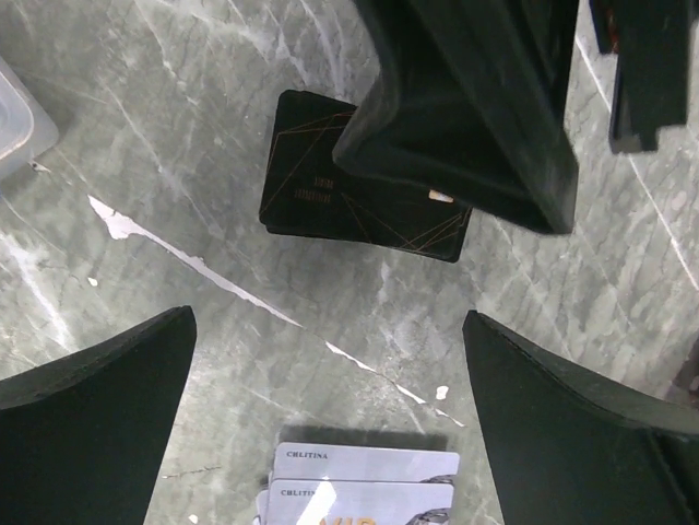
- how far between the surface at <573, 173> and the surface at <637, 166>
[1] 21.0 centimeters [2] 14.4 centimeters [3] 9.9 centimeters [4] 6.8 centimeters
- 2
- Not the pixel distance, the real one: how far is the surface at <75, 272> from the surface at <653, 149>?
[1] 11.6 centimeters [2] 20.3 centimeters [3] 35.3 centimeters
- 2
- The surface at <75, 272> — depth?
[1] 40.3 centimeters [2] 19.1 centimeters
- 2
- The surface at <573, 173> nearer to the lens than the surface at <637, 166>?
[1] Yes [2] No
- 1
- Which is farther from the spot the photo was taken from, the surface at <120, 461> or the surface at <587, 191>?
[1] the surface at <587, 191> [2] the surface at <120, 461>
- 1
- How far is the surface at <653, 149> from me, looking through this camera?
[1] 80.6 centimeters [2] 21.4 centimeters [3] 11.0 centimeters [4] 41.5 centimeters
- 3
